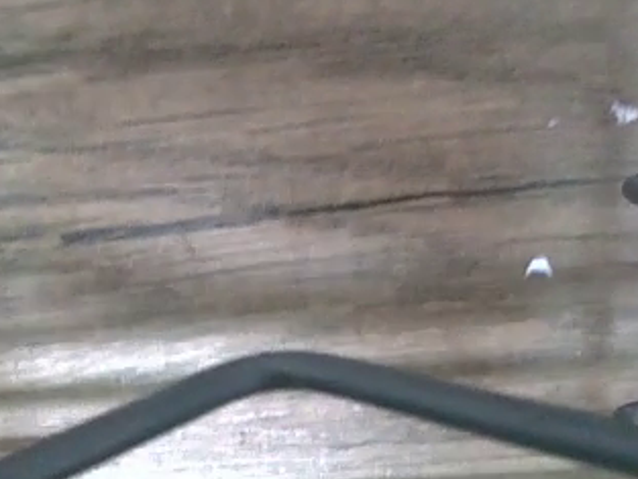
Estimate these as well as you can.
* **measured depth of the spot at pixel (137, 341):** 0.120 metres
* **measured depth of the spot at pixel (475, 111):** 0.112 metres
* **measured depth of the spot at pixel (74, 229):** 0.115 metres
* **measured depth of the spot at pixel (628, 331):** 0.124 metres
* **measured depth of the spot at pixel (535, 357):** 0.125 metres
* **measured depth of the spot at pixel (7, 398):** 0.122 metres
